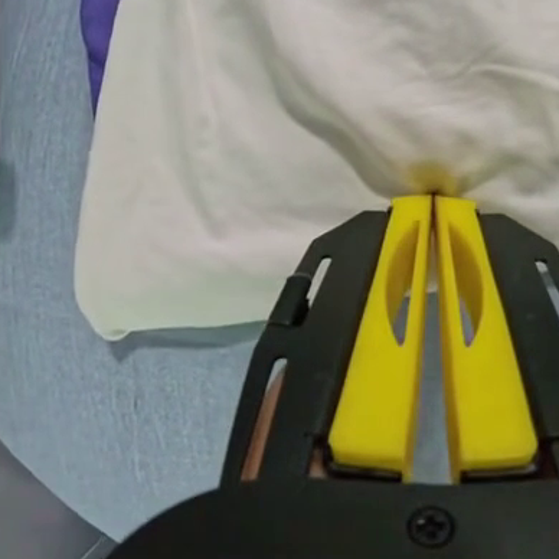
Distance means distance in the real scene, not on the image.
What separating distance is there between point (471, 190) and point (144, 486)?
0.802ft

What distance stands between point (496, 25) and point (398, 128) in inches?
2.38

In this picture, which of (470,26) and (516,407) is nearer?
(516,407)

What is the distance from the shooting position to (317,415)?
0.07 m

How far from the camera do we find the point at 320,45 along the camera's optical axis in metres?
0.15

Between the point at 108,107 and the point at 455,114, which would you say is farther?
the point at 108,107

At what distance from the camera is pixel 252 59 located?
0.17 m

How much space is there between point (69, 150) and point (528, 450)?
9.86 inches

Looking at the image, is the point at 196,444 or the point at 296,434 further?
the point at 196,444

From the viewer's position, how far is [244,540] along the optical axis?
0.179 ft

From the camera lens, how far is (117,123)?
0.604 ft

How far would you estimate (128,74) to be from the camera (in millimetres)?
182

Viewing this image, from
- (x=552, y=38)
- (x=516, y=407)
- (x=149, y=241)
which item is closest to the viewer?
(x=516, y=407)

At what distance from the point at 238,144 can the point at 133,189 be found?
0.05 m

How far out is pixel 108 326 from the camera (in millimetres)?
197

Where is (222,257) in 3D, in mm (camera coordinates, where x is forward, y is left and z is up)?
(176, 24, 9)

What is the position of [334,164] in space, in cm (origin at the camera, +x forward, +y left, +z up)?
(16.2, -2.2, 4.7)

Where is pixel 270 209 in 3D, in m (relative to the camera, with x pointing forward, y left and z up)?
(0.173, 0.004, 0.029)

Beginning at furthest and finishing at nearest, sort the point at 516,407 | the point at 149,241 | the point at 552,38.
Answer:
1. the point at 149,241
2. the point at 552,38
3. the point at 516,407

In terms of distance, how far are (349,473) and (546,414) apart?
3.6cm

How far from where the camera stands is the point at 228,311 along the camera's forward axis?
7.14 inches

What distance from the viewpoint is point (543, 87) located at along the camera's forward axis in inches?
4.64

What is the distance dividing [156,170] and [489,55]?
0.15 metres
